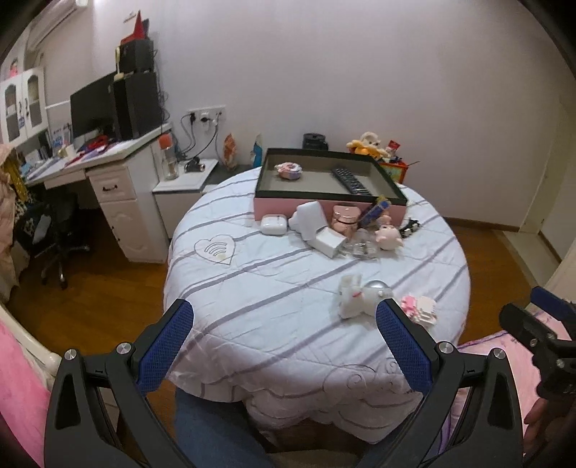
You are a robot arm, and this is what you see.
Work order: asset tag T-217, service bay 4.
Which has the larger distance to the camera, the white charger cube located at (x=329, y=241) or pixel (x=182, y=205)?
pixel (x=182, y=205)
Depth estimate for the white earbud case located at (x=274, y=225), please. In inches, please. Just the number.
14.1
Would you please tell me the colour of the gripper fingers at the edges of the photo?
Black with blue pads
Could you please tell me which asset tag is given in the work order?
The asset tag is T-217.
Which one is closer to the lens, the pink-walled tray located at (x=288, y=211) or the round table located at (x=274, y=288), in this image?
round table
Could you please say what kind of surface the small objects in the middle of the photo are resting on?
A white tabletop
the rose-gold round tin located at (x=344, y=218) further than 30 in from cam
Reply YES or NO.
NO
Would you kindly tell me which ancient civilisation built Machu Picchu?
Machu Picchu was built by the Inca civilisation.
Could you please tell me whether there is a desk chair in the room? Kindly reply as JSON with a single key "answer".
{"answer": "yes"}
